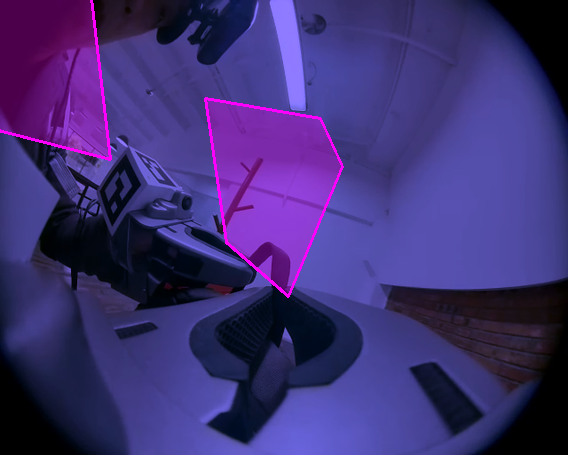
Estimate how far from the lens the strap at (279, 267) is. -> 0.12 m.
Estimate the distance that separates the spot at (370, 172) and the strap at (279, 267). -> 2.24 m.
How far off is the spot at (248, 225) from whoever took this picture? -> 1.83 m.
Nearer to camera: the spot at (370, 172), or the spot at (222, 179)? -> The spot at (370, 172).
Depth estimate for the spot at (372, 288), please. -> 1.27 m.
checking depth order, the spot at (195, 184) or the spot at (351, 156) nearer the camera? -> The spot at (351, 156).
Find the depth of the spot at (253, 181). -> 2.03 m.
